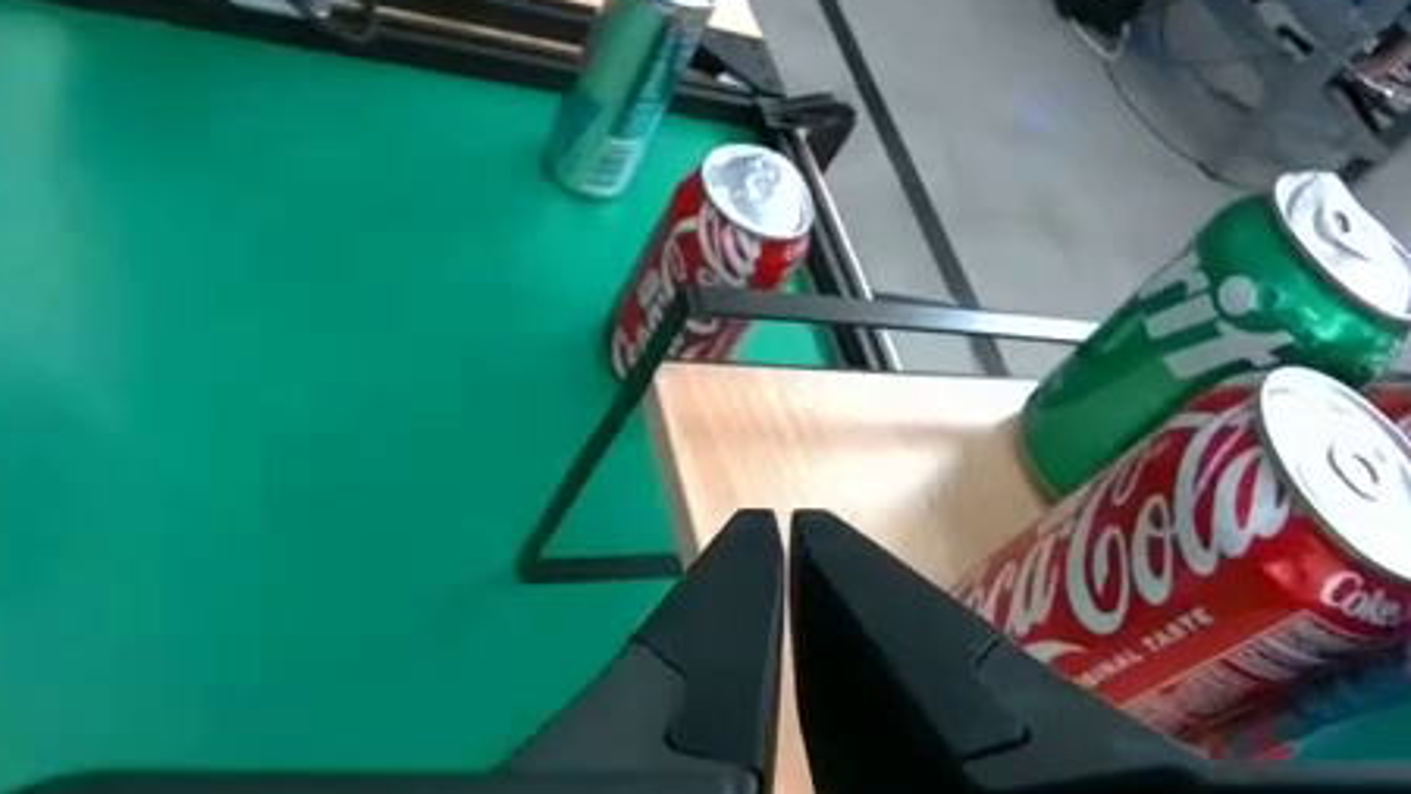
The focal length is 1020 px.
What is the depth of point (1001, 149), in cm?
246.2
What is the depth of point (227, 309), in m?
0.440
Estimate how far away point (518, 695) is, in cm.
39.2
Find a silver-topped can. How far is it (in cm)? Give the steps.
Location: (653, 20)
Edges: (584, 52), (674, 88)
Apparent size = sqrt((674 - 584)**2 + (88 - 52)**2) = 97 px
Physical size ~ 4.9 cm
Distance = focal length * physical size / apparent size = 1020 * 4.9 / 97 = 51.5 cm
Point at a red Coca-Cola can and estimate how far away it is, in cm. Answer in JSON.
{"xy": [1252, 553], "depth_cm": 21.0}
